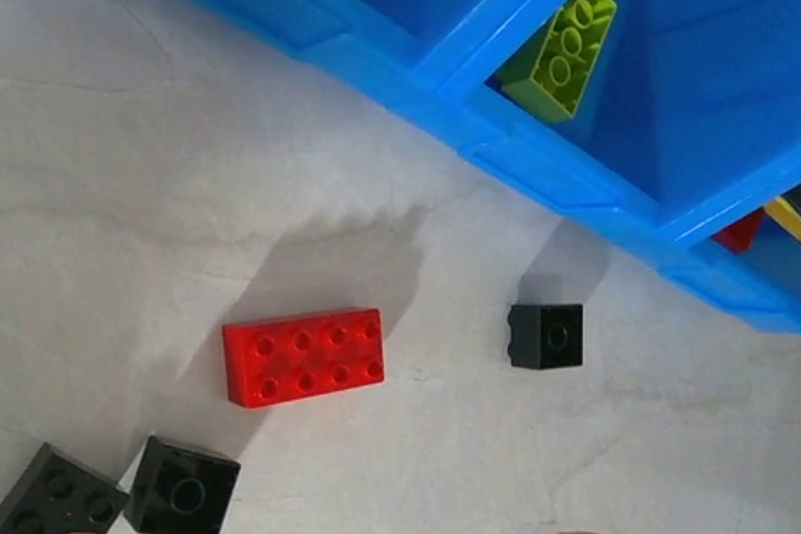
Is the width of the red lego at pixel x=309, y=355 above 7.1 cm?
Nope.
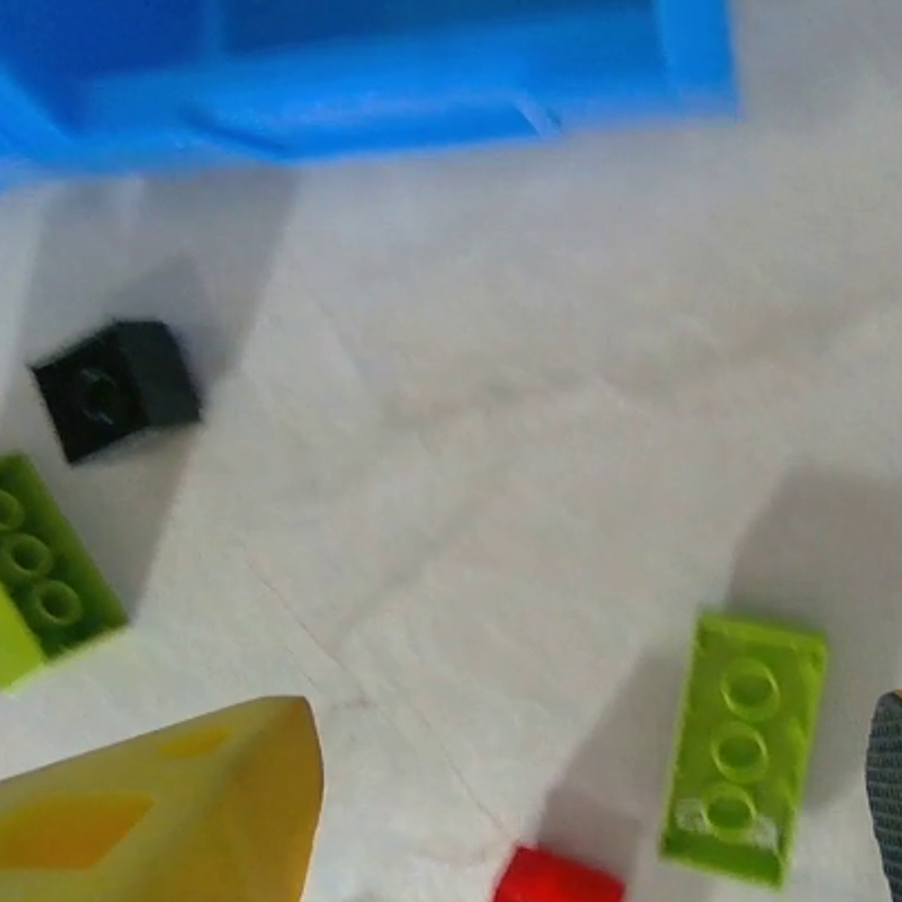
Is the width of the binned lime brick at pixel x=757, y=670 above 4.9 cm?
Nope.
